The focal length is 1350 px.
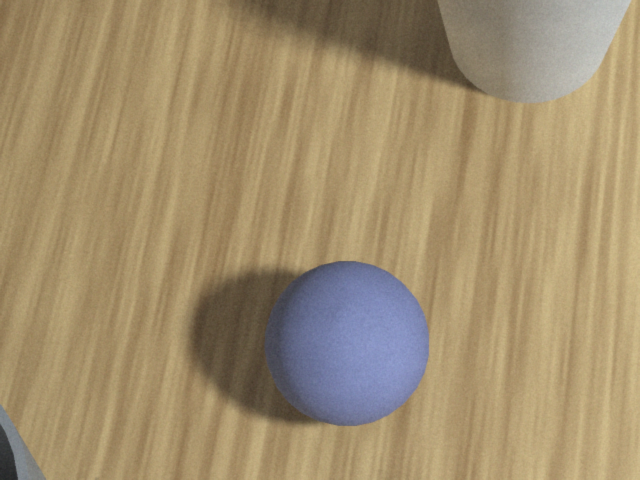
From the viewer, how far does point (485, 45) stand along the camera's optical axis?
0.487 meters

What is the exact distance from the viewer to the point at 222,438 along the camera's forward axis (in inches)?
19.09

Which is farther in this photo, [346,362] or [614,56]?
[614,56]

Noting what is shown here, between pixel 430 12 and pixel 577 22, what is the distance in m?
0.100

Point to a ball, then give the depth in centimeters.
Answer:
(347, 343), 43.6 centimeters

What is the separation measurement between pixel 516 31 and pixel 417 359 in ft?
0.388

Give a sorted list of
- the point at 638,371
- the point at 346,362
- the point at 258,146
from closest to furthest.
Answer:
1. the point at 346,362
2. the point at 638,371
3. the point at 258,146

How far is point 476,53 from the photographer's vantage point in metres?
0.499

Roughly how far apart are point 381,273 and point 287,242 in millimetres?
67

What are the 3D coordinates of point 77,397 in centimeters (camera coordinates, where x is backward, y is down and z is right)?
(-49.6, 5.8, -8.9)

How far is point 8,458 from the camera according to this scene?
43.7cm

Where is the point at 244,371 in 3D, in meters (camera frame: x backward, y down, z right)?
(-0.494, 0.048, -0.028)

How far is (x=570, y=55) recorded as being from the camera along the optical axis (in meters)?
0.487

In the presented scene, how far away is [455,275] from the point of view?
1.645 feet

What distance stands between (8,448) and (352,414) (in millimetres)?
111

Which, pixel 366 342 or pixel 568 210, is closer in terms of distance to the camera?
pixel 366 342

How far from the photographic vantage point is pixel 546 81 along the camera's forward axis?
50.7 centimetres

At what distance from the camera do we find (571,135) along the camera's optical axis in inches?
20.47
